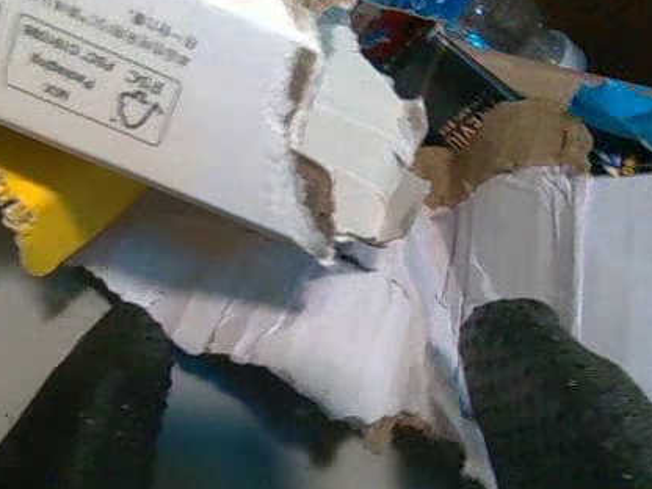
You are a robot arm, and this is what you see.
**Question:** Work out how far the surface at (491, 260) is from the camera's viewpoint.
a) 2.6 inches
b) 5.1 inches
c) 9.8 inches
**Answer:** b

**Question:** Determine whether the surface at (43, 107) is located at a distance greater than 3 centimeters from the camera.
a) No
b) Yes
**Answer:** b

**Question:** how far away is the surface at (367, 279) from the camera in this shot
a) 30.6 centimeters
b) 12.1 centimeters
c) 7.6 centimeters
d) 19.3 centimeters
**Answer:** b

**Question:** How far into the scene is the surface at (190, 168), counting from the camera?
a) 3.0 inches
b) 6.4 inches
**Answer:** a

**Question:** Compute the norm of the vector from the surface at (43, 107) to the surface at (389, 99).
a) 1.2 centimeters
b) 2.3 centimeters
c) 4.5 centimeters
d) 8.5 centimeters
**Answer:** d

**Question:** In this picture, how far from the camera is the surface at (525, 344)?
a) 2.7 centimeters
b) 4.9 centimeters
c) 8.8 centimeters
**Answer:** c

